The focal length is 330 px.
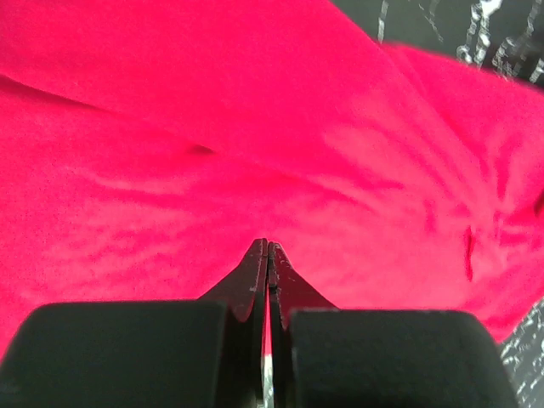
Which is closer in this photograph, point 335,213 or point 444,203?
point 335,213

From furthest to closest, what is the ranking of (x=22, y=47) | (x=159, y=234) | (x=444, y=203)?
(x=444, y=203) → (x=159, y=234) → (x=22, y=47)

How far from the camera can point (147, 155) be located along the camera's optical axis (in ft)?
0.62

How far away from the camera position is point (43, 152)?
0.564 ft

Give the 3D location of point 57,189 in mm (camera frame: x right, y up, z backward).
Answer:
(-120, 10, -182)

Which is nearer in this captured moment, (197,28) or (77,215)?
(197,28)

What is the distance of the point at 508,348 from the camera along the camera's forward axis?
1.572 ft

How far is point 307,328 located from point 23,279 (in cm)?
22.8

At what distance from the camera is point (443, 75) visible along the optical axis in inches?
9.16

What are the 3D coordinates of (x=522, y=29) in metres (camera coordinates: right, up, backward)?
(0.184, 0.131, -0.242)

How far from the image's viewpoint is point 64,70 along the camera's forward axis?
0.16m

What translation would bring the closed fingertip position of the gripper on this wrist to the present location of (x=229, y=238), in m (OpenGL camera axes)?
(-0.029, -0.003, -0.082)

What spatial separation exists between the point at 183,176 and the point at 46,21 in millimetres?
97

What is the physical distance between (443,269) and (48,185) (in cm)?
32.8

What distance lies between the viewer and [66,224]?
19.3 cm

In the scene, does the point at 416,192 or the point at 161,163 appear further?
the point at 416,192

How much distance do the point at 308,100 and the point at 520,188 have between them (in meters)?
0.23

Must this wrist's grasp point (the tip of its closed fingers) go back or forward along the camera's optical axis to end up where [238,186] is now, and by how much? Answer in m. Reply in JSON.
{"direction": "forward", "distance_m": 0.067}

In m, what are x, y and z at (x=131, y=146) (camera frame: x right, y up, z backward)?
(-0.079, 0.034, -0.185)

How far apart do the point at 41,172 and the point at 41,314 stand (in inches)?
6.97

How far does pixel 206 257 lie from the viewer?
233 mm

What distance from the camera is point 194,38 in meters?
0.17

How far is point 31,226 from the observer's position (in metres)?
0.19

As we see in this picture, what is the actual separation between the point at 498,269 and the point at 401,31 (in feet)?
0.89

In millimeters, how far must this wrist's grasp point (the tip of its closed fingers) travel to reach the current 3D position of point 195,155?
84

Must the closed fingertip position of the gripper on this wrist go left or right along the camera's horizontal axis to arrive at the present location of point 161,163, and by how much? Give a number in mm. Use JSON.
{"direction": "left", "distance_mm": 64}

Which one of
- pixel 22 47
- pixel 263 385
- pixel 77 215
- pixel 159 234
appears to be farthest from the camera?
pixel 159 234
